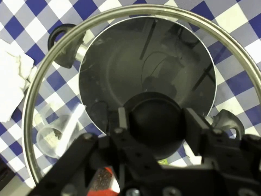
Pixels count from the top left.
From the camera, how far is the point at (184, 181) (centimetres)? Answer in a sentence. The z-distance from the camera to the point at (184, 181) is 9.0cm.
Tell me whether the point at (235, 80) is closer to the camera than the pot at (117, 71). no
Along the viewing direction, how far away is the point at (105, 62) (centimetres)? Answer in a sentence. Relative to the camera, the point at (105, 62) sits at a depth of 23.2cm.
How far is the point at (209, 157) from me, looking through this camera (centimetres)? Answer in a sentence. The estimated depth of the point at (209, 157) from the camera is 11.3cm.
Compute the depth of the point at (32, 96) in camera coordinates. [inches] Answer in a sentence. In this image, the depth of the point at (32, 96) is roughly 8.3in.
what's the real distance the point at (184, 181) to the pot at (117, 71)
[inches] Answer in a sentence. Going straight from the point at (184, 181) to the pot at (117, 71) covers 6.4in.
